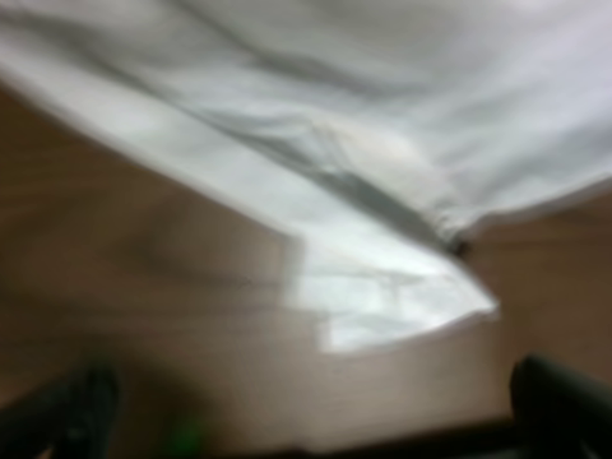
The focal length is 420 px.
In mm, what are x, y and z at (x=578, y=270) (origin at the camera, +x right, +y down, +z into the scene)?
(161, 25, 240)

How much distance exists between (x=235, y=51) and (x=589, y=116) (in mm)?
182

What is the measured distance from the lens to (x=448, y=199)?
0.220m

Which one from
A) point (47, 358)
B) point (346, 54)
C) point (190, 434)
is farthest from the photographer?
point (190, 434)

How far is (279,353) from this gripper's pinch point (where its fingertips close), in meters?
0.157

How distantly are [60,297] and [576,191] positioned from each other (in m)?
0.288

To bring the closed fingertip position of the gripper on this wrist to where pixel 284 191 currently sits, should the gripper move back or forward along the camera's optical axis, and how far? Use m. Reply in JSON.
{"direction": "forward", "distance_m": 0.118}

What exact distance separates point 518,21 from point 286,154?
0.127 metres

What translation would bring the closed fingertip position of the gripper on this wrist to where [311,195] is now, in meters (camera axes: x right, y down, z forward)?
(0.002, -0.051, 0.119)

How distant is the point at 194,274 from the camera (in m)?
0.226

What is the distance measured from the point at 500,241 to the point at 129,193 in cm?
20.1

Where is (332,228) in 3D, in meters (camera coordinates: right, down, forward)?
(0.014, 0.000, 0.221)

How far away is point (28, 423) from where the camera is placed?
0.221 feet

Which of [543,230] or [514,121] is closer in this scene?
[514,121]

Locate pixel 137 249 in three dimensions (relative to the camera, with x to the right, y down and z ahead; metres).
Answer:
(-0.088, 0.010, 0.219)

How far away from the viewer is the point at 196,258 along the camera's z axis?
0.729 ft

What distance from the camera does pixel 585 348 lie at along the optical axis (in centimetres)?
25.9

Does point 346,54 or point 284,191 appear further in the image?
point 284,191

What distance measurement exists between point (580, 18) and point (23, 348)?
0.338 meters

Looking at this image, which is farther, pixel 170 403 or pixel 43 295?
pixel 170 403

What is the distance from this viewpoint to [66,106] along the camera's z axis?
0.634 ft

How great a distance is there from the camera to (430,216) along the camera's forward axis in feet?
0.729

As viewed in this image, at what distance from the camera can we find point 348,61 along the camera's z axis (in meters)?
0.194

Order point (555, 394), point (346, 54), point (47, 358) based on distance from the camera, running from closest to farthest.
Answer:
point (555, 394), point (346, 54), point (47, 358)

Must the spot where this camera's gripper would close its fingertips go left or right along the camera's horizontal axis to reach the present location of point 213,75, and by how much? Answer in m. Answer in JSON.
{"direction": "left", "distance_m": 0.044}

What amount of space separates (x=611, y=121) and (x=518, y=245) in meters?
0.079

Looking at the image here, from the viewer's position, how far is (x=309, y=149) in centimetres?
20.6
